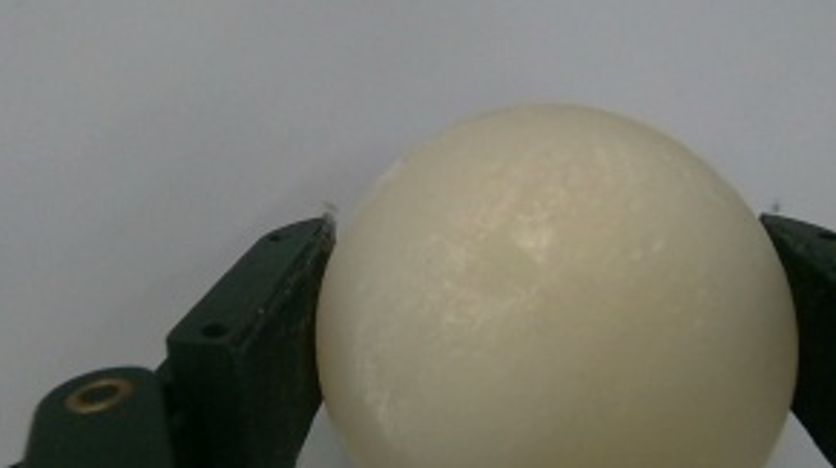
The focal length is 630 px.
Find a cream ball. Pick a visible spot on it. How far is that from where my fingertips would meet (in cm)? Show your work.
Where the fingertips would meet: at (533, 262), depth: about 11.4 cm
Cream ball: at (558, 325), depth: about 7.2 cm
Forward = object depth - fingertip depth = 7.2 - 11.4 = -4.2 cm
Right of the fingertips: about -0.1 cm
Down from the fingertips: about 0.5 cm
Straight-line distance = sqrt(forward^2 + right^2 + down^2) = sqrt((-4.2)^2 + (-0.1)^2 + 0.5^2) = 4.2 cm
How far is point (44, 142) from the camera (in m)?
0.14
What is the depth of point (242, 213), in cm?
13.9
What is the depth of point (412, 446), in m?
0.07
